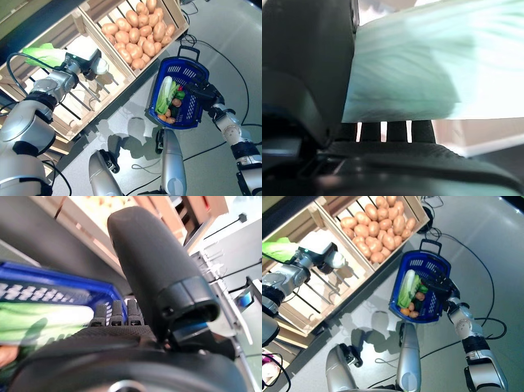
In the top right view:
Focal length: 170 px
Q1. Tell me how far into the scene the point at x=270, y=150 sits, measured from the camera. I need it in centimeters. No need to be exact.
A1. 5 cm.

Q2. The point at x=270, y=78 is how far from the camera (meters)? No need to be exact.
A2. 0.04 m.

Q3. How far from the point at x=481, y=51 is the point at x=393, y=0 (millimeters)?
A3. 162 mm.

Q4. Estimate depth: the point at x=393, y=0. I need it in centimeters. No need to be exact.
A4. 21 cm.

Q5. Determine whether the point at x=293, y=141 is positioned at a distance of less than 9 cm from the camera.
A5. Yes.

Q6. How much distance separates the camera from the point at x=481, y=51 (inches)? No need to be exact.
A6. 4 in.

